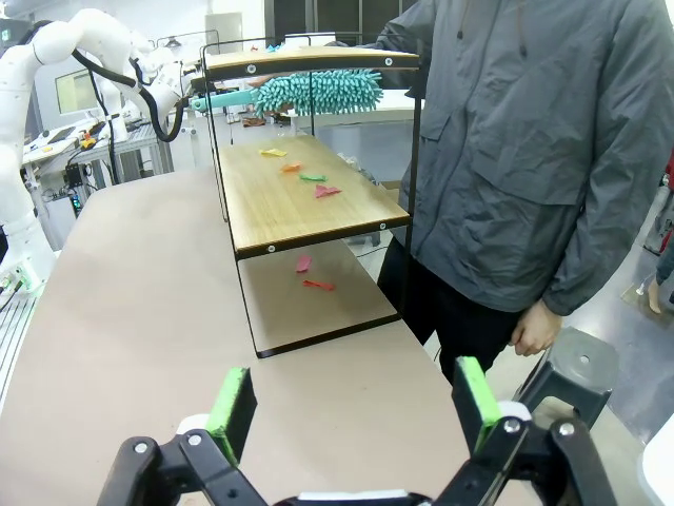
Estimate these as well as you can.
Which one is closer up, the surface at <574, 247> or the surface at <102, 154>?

the surface at <574, 247>

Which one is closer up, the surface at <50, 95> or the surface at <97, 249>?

the surface at <97, 249>

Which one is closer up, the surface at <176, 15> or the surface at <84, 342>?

the surface at <84, 342>

